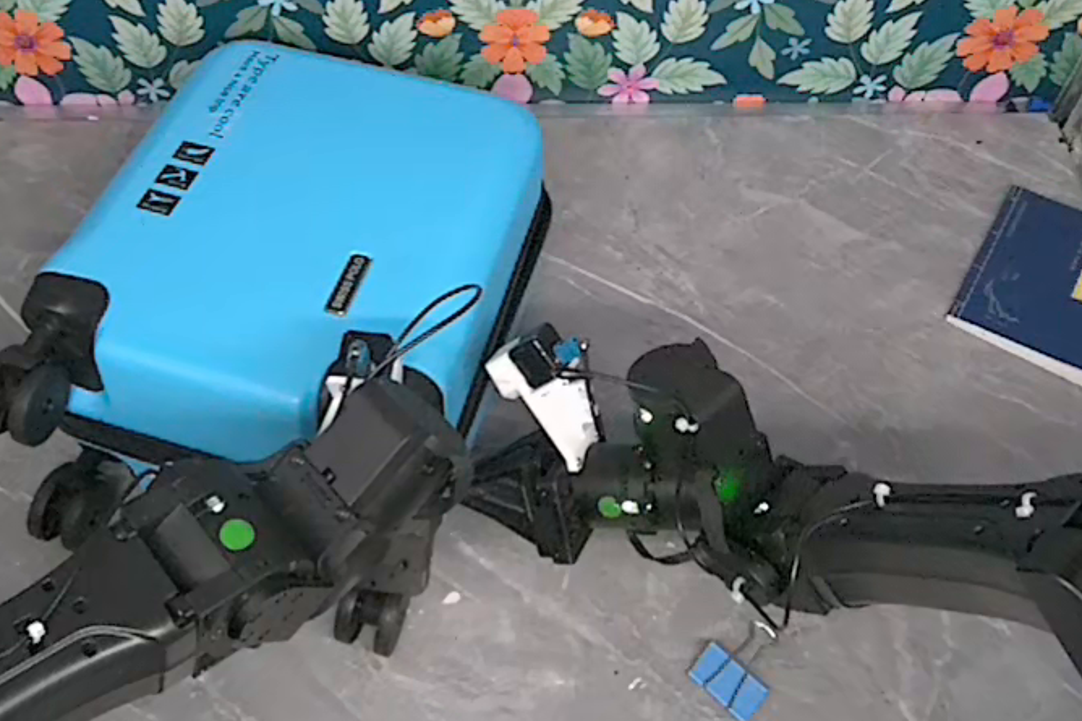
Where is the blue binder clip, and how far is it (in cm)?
(713, 669), 85.4 cm
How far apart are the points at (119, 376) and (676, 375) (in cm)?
36.8
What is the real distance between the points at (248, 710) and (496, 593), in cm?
20.0
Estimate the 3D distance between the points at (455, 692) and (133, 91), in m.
0.696
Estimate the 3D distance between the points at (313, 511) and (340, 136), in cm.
40.6
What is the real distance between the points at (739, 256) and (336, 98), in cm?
41.5
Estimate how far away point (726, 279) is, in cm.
110.0
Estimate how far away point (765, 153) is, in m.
1.193
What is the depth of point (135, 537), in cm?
51.8
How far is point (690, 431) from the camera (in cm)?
70.3
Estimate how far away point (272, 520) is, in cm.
54.9
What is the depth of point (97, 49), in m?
1.198
